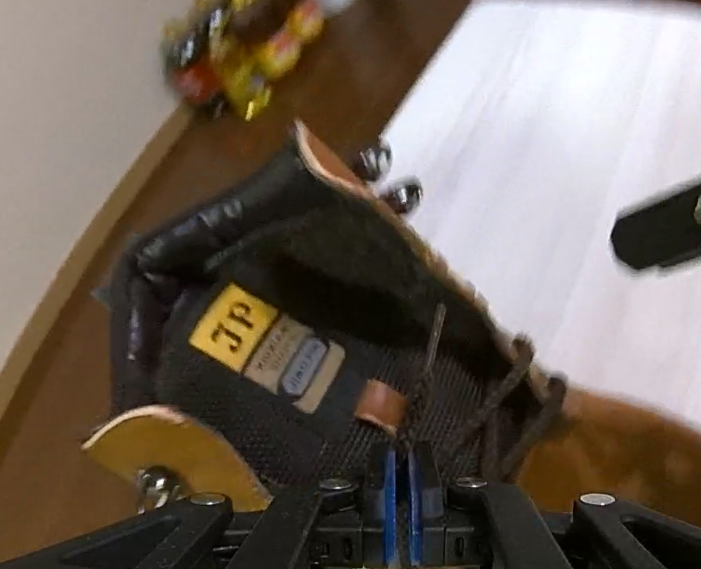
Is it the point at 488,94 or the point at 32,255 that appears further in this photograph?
the point at 32,255

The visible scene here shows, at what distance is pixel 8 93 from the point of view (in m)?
1.367

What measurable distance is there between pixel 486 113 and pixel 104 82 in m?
1.511

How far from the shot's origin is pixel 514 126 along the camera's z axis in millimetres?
454

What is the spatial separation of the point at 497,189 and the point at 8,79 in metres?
1.501

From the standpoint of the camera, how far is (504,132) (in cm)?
45.5

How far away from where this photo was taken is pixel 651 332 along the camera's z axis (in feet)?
1.053

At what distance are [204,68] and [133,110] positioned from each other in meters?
0.267

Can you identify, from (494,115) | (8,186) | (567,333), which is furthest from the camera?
(8,186)

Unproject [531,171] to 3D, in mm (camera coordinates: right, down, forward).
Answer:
(137, -87, 423)

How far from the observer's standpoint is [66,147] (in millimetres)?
1567

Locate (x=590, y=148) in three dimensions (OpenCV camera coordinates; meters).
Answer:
(0.183, -0.106, 0.414)

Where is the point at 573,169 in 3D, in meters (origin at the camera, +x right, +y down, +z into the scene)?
(0.165, -0.087, 0.410)

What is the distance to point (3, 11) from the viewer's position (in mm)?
1269

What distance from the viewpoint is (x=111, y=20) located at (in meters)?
1.559

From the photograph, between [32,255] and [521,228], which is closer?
[521,228]

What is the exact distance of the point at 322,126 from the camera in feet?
5.220

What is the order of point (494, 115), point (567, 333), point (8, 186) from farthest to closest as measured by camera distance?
1. point (8, 186)
2. point (494, 115)
3. point (567, 333)

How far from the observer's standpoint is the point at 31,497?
132.5 centimetres

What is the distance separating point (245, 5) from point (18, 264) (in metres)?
1.024

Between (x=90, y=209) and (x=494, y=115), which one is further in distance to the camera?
(x=90, y=209)

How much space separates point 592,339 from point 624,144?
0.554ft

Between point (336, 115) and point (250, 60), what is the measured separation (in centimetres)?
36.8
